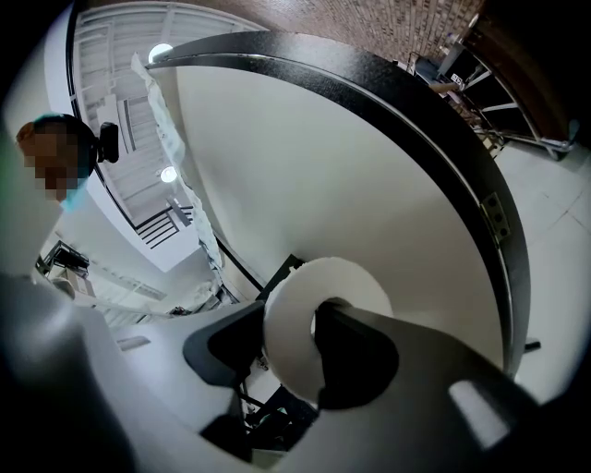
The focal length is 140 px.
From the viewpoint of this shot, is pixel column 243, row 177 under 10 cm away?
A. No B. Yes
A. No
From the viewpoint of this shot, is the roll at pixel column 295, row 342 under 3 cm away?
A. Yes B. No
B. No
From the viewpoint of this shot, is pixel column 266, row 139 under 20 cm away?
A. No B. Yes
B. Yes
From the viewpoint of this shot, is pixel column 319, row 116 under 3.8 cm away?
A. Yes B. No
B. No
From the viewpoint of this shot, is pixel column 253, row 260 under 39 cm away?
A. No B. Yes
A. No
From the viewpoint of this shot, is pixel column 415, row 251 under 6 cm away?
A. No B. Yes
A. No
